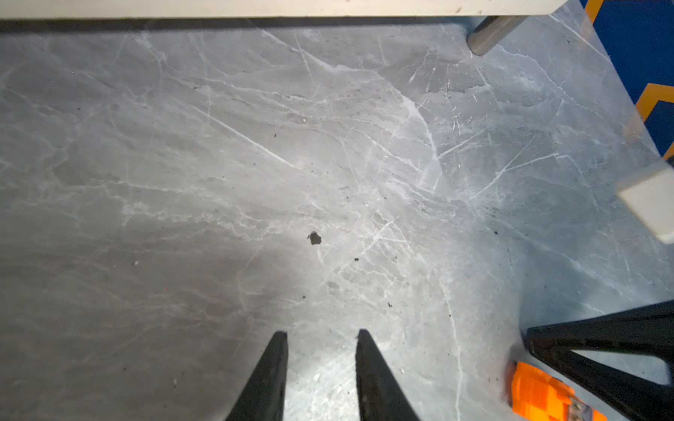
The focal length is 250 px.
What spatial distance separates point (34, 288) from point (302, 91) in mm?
160

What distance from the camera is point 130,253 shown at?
112mm

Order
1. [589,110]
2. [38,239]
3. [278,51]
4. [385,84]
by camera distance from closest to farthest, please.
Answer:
1. [38,239]
2. [278,51]
3. [385,84]
4. [589,110]

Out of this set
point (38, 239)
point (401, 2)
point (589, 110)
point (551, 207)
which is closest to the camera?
point (38, 239)

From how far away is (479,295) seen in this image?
188 millimetres

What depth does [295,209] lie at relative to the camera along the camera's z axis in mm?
146

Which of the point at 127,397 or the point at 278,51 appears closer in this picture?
the point at 127,397

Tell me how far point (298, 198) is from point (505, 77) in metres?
0.248

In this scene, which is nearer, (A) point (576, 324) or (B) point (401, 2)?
(B) point (401, 2)

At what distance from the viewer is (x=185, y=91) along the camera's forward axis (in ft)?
0.442

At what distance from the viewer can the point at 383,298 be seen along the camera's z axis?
15.8 centimetres

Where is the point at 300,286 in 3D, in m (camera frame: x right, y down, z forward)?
(-0.021, 0.039, 0.139)

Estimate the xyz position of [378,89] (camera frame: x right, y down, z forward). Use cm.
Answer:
(3.1, -8.6, 19.0)

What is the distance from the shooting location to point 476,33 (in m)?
0.237

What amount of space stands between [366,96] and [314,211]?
0.092 meters

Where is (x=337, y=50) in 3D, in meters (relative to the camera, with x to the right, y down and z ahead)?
(0.000, -0.110, 0.182)

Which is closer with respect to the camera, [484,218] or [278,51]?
[278,51]

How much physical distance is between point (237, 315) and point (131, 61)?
0.451 ft

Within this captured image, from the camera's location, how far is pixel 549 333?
7.11 inches

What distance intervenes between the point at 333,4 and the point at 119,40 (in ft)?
0.381

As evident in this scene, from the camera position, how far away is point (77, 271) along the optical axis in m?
0.103

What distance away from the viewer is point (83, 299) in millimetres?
102
